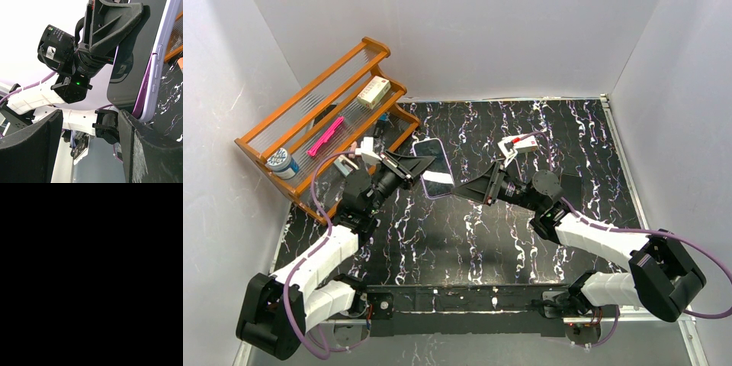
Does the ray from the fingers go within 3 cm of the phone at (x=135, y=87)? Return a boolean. false
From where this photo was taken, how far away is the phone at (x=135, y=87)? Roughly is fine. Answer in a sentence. It's about 14 cm away.
